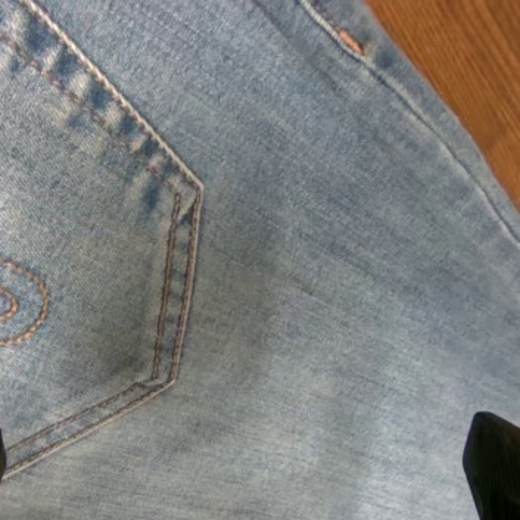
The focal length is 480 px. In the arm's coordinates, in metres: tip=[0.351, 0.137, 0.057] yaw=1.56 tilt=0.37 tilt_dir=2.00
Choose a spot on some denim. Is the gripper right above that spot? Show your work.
Denim: pixel (146, 233)
Where the gripper would land: (165, 306)
Gap right in the image ≈ -0.005 m
Gap up in the image ≈ 0.025 m
Image right, in the arm's axes = (cos(yaw), sin(yaw)) = (cos(1.56), sin(1.56)) = (0.011, 1.000)
Image up, in the arm's axes = (-sin(yaw), cos(yaw)) = (-1.000, 0.011)
Move = gap right × image right + gap up × image up = -0.005 × (0.011, 1.000) + 0.025 × (-1.000, 0.011) = (-0.025, -0.005) m
Goal = tip + move = (0.351, 0.137) + (-0.025, -0.005) = (0.326, 0.132) m
Length of the move = √((-0.025)² + (-0.005)²) = 0.025 m
Lined up (within 0.02 m)? 0.025 ≥ 0.02, so no
